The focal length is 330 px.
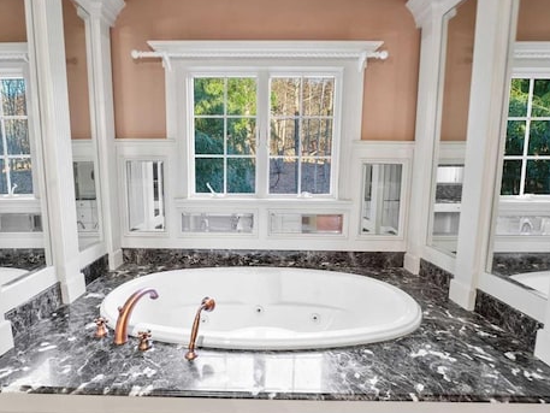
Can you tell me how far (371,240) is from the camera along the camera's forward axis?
244cm

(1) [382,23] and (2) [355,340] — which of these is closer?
(2) [355,340]

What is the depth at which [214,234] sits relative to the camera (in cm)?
241

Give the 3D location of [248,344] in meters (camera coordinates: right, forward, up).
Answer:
(-0.12, 1.39, -0.59)

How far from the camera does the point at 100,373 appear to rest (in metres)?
1.23

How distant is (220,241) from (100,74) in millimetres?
1385

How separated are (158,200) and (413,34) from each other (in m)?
2.14

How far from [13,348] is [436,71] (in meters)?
2.69

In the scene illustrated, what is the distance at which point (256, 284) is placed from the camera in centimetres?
228

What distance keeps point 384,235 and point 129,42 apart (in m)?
2.27

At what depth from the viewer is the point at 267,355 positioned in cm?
136

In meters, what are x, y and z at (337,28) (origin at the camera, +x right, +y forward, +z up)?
(0.42, 2.25, 1.22)

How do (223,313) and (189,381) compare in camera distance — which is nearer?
(189,381)

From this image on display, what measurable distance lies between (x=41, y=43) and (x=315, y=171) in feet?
5.89

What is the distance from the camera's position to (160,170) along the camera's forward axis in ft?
7.69

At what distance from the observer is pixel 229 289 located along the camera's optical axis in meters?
2.29

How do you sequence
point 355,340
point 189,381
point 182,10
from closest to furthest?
point 189,381 < point 355,340 < point 182,10

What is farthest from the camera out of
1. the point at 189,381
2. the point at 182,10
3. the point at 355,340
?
the point at 182,10

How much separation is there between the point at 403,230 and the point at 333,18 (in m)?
1.56

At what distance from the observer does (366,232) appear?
2.45 m

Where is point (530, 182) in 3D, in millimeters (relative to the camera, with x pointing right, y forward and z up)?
(1097, 1466, 105)

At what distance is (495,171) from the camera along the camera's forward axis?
163cm
